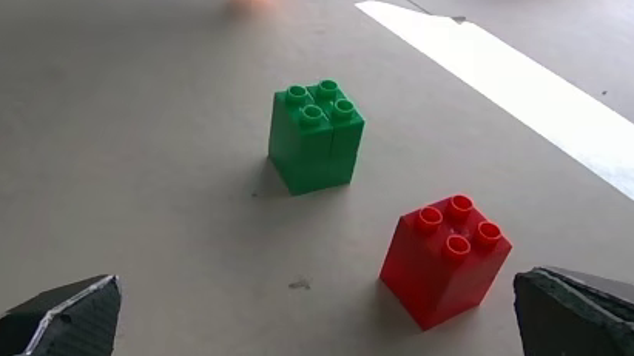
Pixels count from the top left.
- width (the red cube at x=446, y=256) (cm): 5
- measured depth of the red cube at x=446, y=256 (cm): 21
